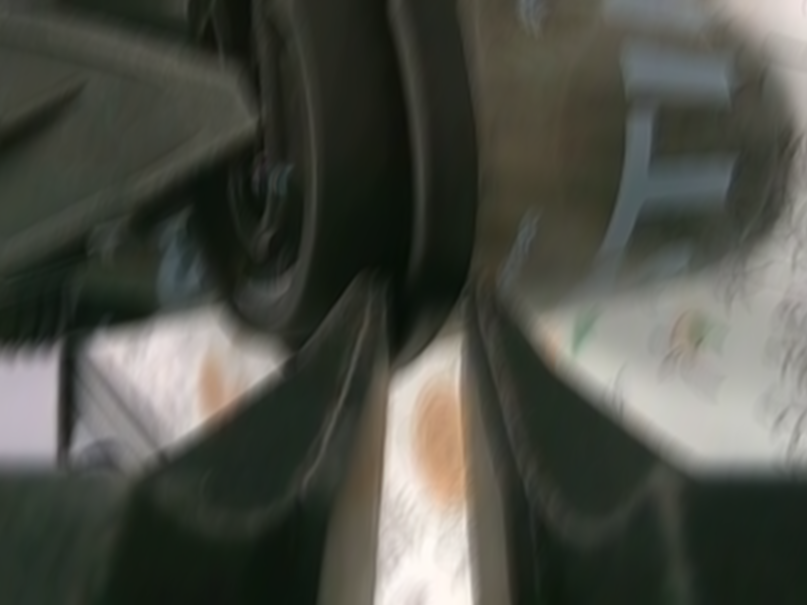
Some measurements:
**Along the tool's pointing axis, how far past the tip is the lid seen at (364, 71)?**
For the fingertips to be even with the lid seen at (364, 71), the arm must advance 0.02 m.

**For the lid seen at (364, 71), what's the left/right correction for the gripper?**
In the left-right direction, the lid seen at (364, 71) is displaced from the claw by 0.01 m to the left.

